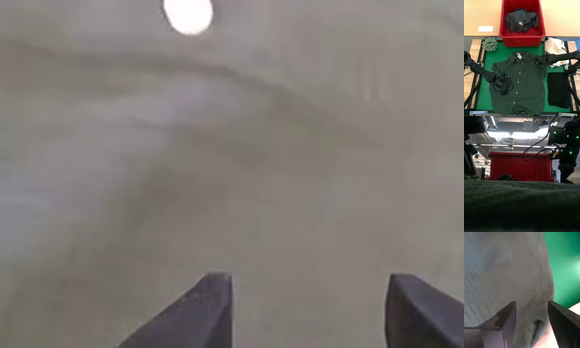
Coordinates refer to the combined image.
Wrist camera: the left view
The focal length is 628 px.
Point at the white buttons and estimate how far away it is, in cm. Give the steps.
Position in the image: (188, 6)
Edges: (165, 15), (209, 0)
Span in the image = √((209 − 165)² + (15 − 0)²) = 46 px
Real span ≈ 1.2 cm
Depth = focal length × real span / span in the image = 628 × 1.2 / 46 = 16.4 cm
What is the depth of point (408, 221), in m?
0.154
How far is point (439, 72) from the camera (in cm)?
16.1
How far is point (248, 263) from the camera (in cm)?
14.9
